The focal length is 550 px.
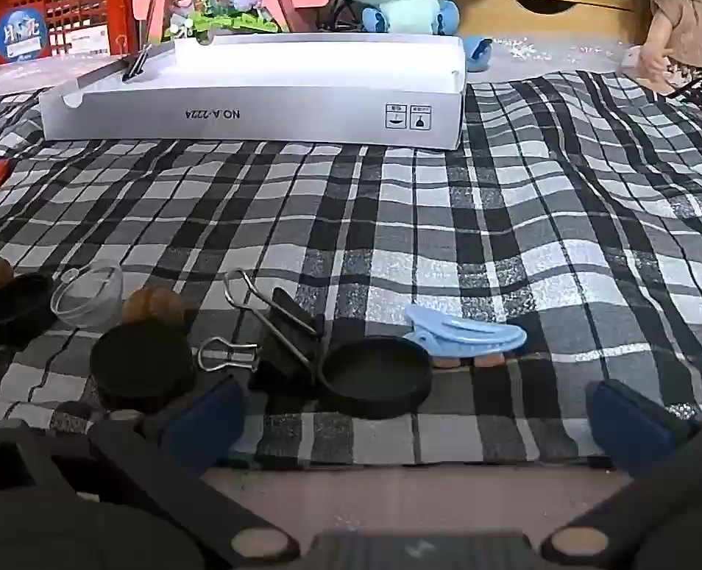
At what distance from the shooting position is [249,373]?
6.54 inches

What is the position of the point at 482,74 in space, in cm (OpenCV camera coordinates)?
(12.1, -19.9, 48.2)

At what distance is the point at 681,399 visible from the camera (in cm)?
14.1

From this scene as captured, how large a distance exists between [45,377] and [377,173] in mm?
191

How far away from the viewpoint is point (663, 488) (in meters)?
0.058

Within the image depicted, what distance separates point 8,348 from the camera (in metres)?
0.175

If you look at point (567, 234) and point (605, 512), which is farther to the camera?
point (567, 234)

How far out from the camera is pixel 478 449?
140 mm

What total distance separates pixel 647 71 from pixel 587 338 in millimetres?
420

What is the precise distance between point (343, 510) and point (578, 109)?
326mm

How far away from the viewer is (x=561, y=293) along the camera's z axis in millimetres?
187

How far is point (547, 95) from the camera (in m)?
0.363

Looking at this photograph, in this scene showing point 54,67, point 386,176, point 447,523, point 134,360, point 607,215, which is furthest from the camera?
point 54,67

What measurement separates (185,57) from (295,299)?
425 mm

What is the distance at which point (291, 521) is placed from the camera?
128mm

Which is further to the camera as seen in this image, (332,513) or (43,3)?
(43,3)

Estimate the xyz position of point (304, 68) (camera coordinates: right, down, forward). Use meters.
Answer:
(-0.046, -0.195, 0.471)

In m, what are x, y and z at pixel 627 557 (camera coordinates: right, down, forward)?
(0.029, 0.031, 0.049)

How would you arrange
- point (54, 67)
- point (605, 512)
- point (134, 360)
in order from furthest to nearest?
point (54, 67) → point (134, 360) → point (605, 512)

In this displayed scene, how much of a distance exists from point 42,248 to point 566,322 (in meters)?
0.233

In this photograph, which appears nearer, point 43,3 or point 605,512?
point 605,512

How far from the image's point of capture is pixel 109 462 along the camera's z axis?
7.3cm

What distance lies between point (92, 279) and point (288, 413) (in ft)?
0.360
